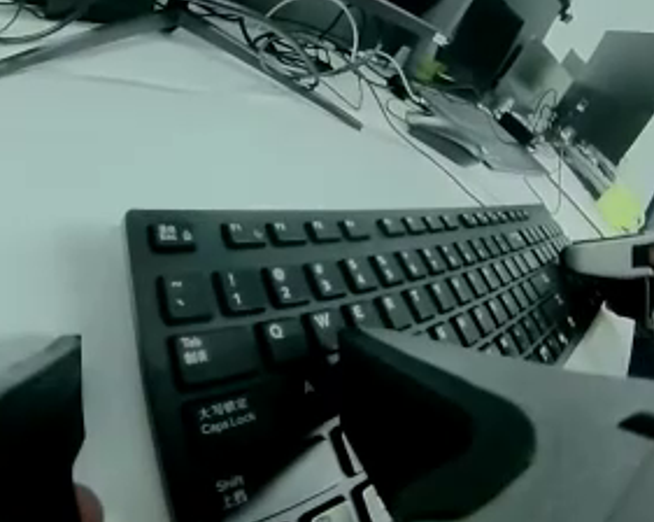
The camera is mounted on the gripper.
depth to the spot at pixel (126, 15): 23.0 centimeters.
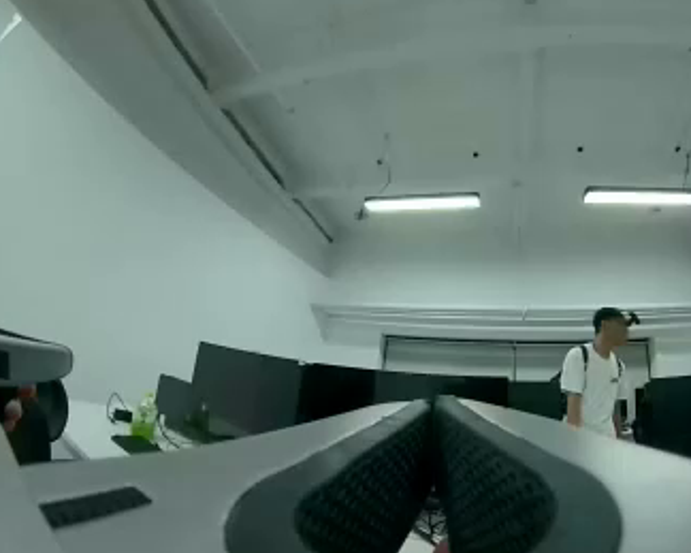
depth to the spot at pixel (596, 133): 224.3 centimeters.
